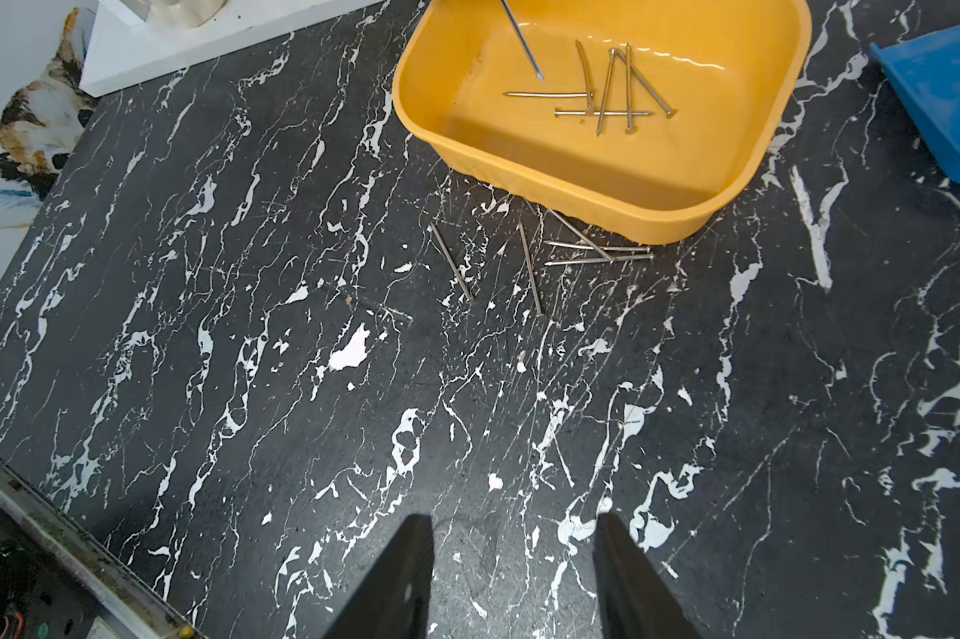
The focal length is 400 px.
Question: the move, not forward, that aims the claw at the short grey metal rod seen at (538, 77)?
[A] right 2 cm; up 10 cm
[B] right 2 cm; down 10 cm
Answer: A

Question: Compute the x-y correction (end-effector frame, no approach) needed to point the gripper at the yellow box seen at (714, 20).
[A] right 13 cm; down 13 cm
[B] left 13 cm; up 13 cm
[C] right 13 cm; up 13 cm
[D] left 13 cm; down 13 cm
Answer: C

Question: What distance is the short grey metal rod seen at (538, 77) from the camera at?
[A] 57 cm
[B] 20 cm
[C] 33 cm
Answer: C

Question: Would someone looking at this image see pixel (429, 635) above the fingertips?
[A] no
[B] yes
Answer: A

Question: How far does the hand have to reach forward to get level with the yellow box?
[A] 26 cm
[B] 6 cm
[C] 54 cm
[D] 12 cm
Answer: A

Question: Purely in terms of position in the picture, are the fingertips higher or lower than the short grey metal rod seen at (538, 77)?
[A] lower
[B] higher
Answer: A

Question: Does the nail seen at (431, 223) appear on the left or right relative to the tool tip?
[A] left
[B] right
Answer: A

